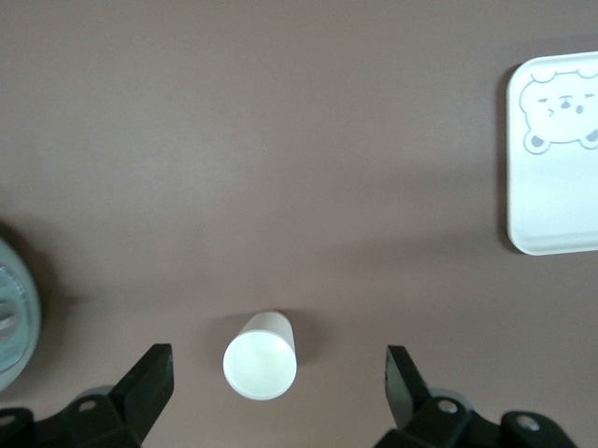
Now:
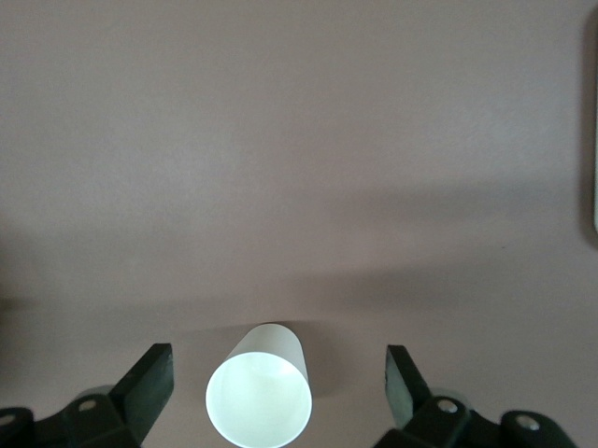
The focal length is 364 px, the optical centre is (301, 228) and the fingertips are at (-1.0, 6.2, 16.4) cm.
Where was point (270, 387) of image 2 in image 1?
[268, 357]
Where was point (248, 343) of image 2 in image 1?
[252, 325]
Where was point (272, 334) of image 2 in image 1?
[270, 319]
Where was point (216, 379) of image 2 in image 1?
[230, 351]
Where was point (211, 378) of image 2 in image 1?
[226, 351]
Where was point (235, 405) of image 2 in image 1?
[244, 370]
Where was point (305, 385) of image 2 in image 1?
[292, 356]
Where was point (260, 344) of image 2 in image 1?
[261, 325]
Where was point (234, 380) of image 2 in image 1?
[243, 351]
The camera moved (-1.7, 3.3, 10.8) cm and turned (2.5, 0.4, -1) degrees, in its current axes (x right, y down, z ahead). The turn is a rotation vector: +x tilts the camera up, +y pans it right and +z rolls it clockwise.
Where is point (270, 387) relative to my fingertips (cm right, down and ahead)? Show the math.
In image 1: (268, 357)
Lens distortion: small
Corrected for the turn = (268, 357) rotated by (-2.5, -0.4, 1) degrees = (262, 375)
Disparity in y = 375 - 387 = -12 px
Pixels from centre = 375 - 228 = 147 px
Depth = (focal length * move down - pixels from centre * move ahead) / disparity = (364 * 3.3 - 147 * 10.8) / (-12) = (1201.2 - 1587.6) / (-12) = -386.4 / (-12) = 32.2 cm
Right of the camera ≈ -2.8 cm
Down from the camera ≈ 14.3 cm
From the fingertips = (right, down, depth) - fingertips = (-2.8, 14.3, 32.2) - (-1.0, 6.2, 16.4) = (-1.8, 8.1, 15.8) cm
Between the fingers? no
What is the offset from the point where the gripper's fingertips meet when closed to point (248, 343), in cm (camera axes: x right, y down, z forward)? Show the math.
In image 1: (252, 325)
Lens distortion: small
Corrected for the turn = (252, 325) rotated by (-2.5, -0.4, 1) degrees = (247, 341)
Disparity in y = 341 - 343 = -2 px, too small to triangulate
Depth by eye ≈ 28.5 cm
Right of the camera = (x - centre x) * depth / focal length = (248 - 301) * 28.5 / 364 = -4.1 cm
Down from the camera = (y - centre y) * depth / focal length = (343 - 228) * 28.5 / 364 = 9.0 cm
From the fingertips = (right, down, depth) - fingertips = (-4.1, 9.0, 28.5) - (-1.0, 6.2, 16.4) = (-3.1, 2.8, 12.1) cm
Between the fingers? no
